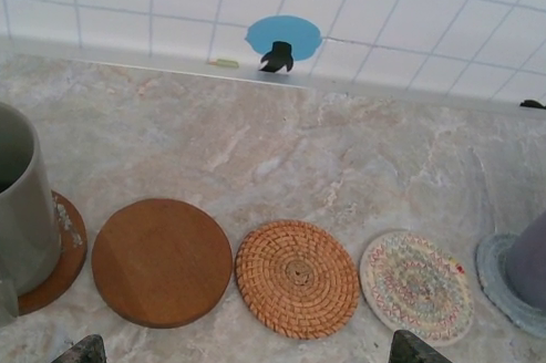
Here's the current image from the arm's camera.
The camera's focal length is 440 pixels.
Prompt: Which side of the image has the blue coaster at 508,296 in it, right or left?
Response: right

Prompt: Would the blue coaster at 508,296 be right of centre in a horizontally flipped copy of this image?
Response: no

